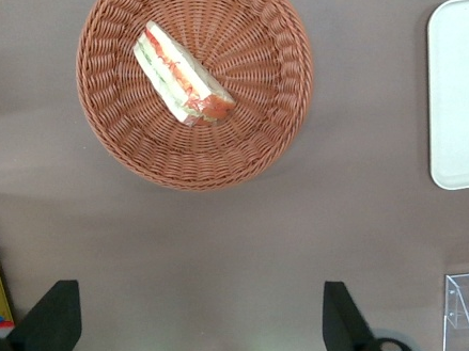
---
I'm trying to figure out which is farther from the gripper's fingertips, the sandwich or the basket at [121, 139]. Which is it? The basket.
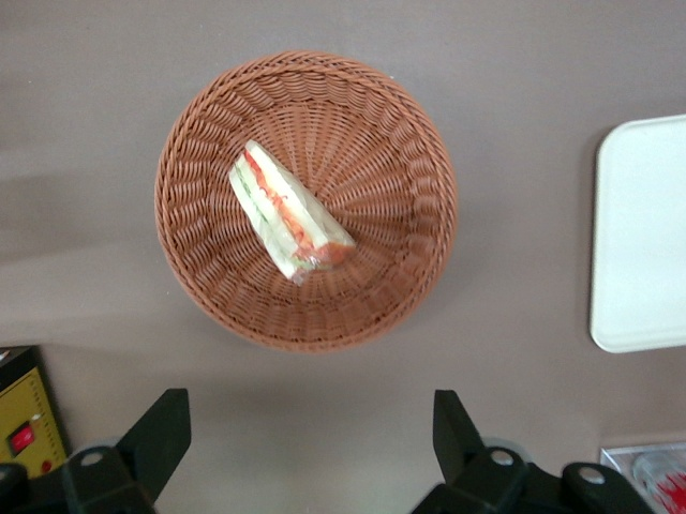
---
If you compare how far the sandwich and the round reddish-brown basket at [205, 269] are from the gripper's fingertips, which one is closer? The sandwich.
